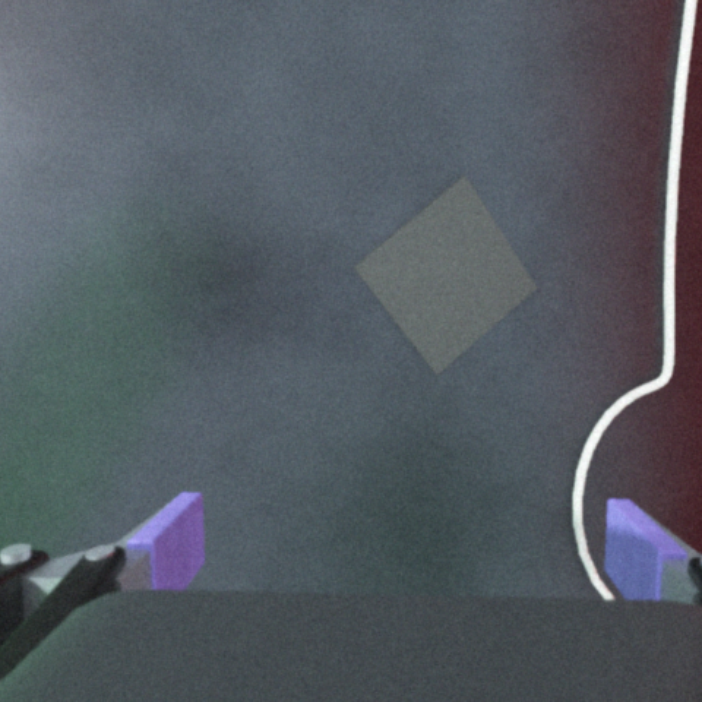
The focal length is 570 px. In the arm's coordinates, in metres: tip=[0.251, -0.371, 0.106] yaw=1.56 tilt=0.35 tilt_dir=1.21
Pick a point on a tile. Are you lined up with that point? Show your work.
Tile: pixel (446, 275)
Spot straight below the gripper: (304, 374)
Gap right in the picture: about 0.071 m
Gap up in the picture: about 0.045 m
Picture right, in the arm's axes = (cos(yaw), sin(yaw)) = (cos(1.56), sin(1.56)) = (0.011, 1.000)
Picture up, in the arm's axes = (-sin(yaw), cos(yaw)) = (-1.000, 0.011)
Move = gap right * picture right + gap up * picture up = 0.071 * (0.011, 1.000) + 0.045 * (-1.000, 0.011) = (-0.044, 0.071) m
New position = tip + move = (0.251, -0.371) + (-0.044, 0.071) = (0.207, -0.300) m
Length of the move = sqrt((-0.044)^2 + 0.071^2) = 0.084 m
Lined up (within 0.02 m)? 0.084 >= 0.02, so no
